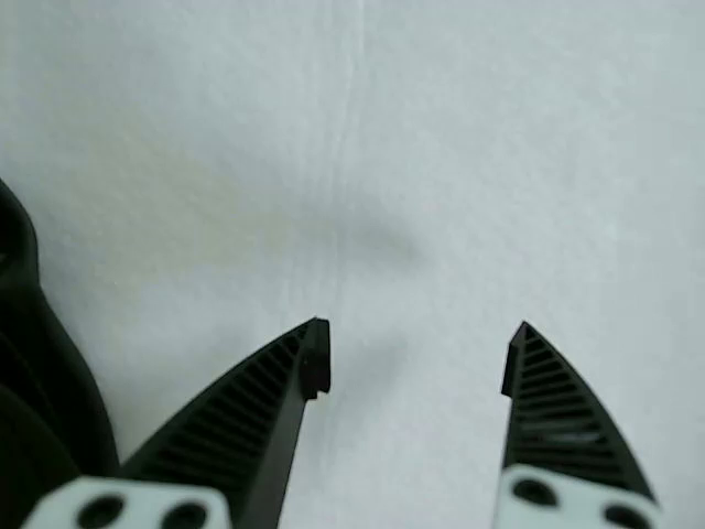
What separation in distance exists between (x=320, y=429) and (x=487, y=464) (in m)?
0.06

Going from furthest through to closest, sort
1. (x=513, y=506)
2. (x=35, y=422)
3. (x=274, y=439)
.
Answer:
(x=35, y=422), (x=274, y=439), (x=513, y=506)

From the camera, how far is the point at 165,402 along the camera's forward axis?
0.17 m

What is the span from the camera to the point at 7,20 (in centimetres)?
15.4

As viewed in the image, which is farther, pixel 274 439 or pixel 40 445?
pixel 40 445

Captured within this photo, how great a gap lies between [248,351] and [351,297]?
38 millimetres

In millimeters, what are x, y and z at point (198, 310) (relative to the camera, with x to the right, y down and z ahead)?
(-50, 15, 161)

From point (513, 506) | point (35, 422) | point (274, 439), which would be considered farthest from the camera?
point (35, 422)

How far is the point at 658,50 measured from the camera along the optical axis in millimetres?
150

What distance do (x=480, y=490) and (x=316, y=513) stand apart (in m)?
0.06

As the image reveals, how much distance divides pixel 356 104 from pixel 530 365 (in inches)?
3.67

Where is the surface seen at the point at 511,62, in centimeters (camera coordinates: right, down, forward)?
(4.8, -6.2, 15.2)

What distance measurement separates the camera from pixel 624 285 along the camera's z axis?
0.16 metres

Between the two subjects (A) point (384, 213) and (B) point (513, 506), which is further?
(A) point (384, 213)

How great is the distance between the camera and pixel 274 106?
0.15m

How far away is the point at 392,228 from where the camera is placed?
157 millimetres

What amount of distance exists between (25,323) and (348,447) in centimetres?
10.9

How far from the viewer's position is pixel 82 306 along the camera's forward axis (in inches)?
6.38

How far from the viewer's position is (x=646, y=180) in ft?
0.51

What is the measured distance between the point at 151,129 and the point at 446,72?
93 mm

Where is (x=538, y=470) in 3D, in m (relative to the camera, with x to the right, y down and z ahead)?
(0.029, 0.032, 0.077)

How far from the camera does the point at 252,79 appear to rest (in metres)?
0.15
